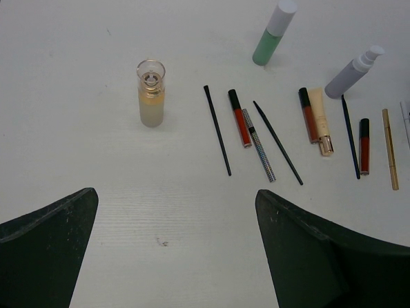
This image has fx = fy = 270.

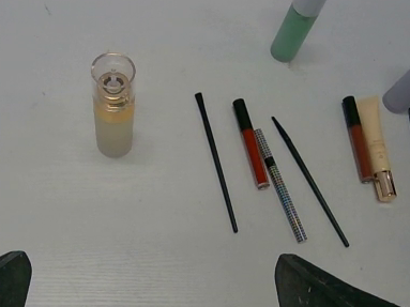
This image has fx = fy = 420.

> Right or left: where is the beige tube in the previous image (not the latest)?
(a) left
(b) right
b
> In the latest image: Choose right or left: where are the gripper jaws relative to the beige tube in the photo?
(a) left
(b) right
a
